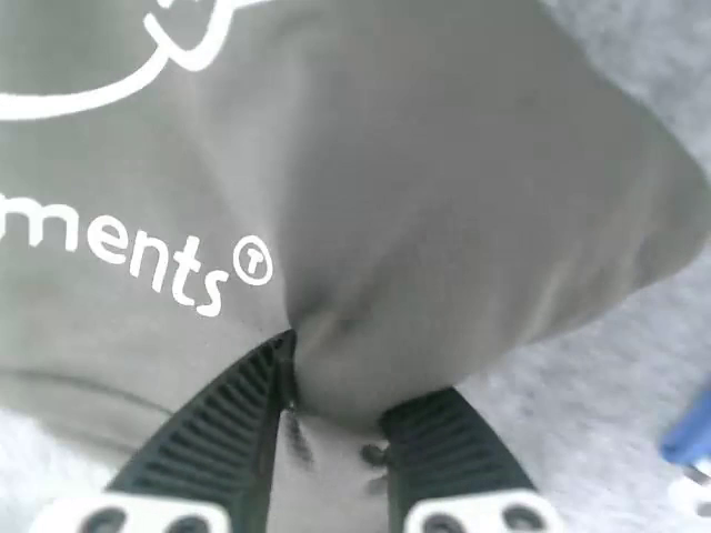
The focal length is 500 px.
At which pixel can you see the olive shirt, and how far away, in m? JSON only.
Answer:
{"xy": [422, 212], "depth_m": 0.135}

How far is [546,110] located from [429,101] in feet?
0.094

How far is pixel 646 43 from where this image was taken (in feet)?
0.408

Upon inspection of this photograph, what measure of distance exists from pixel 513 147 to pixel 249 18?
7.1 centimetres

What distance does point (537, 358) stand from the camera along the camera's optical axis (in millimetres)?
178

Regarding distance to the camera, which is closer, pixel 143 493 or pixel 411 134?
pixel 143 493

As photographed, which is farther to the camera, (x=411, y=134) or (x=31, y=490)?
(x=31, y=490)

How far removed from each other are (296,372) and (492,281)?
0.192ft

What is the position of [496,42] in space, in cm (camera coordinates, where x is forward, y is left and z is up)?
(11.7, -3.0, 5.2)

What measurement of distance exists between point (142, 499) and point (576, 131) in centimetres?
12.0

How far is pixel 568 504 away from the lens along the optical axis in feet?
0.721

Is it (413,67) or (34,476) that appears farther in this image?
(34,476)

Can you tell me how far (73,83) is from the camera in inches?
5.12

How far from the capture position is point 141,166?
5.56 inches

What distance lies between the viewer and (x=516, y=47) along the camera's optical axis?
0.117m

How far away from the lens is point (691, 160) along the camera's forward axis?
0.133 metres

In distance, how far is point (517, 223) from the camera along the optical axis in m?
0.133

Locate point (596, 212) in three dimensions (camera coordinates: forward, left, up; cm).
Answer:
(13.2, -6.0, 1.4)
